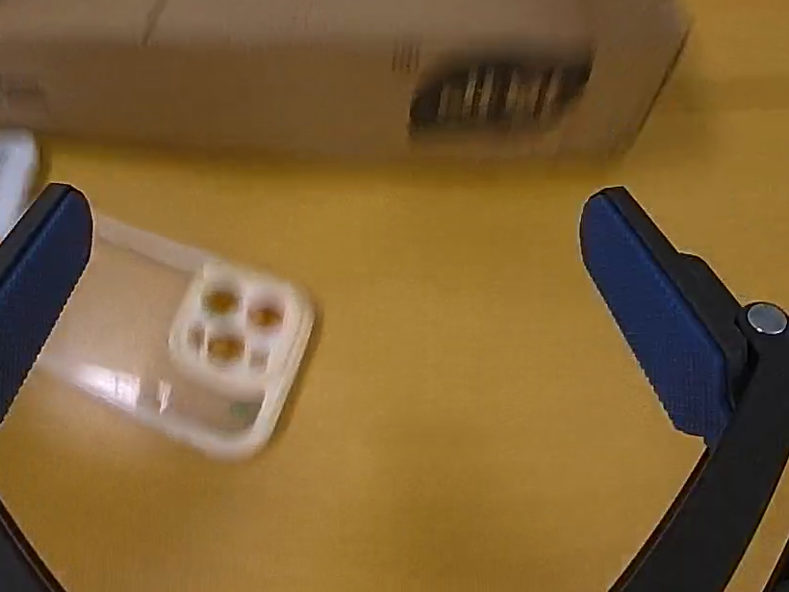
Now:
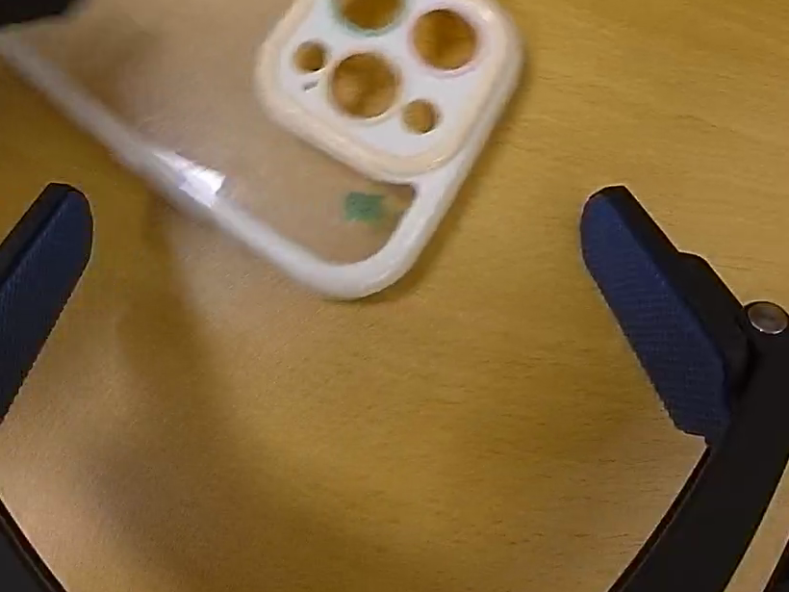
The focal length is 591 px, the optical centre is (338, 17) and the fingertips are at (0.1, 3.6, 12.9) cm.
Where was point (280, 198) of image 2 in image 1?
[193, 412]
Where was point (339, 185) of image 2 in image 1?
[224, 401]
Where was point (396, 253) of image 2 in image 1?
[259, 432]
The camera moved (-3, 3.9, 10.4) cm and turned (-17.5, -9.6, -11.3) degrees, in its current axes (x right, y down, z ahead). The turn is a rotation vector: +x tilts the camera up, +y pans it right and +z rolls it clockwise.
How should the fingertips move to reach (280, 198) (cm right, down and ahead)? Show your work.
In image 1: (193, 412)
Lens distortion: too large to triangulate
Depth ≈ 12.2 cm
Right of the camera ≈ -1.3 cm
Down from the camera ≈ 3.9 cm
Offset = (right, down, depth) − fingertips = (-1.3, 3.9, 12.2) − (0.1, 3.6, 12.9) = (-1.4, 0.3, -0.7) cm
Between the fingers? yes
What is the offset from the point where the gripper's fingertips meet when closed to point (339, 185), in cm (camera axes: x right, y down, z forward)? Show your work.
In image 1: (224, 401)
Lens distortion: too large to triangulate
Depth ≈ 12.2 cm
Right of the camera = (x − centre x) × depth ÷ focal length = (339 − 338) × 12.2 ÷ 591 = 0.0 cm
Down from the camera = (y − centre y) × depth ÷ focal length = (185 − 17) × 12.2 ÷ 591 = 3.5 cm
Offset = (right, down, depth) − fingertips = (0.0, 3.5, 12.2) − (0.1, 3.6, 12.9) = (-0.1, -0.1, -0.7) cm
Between the fingers? yes
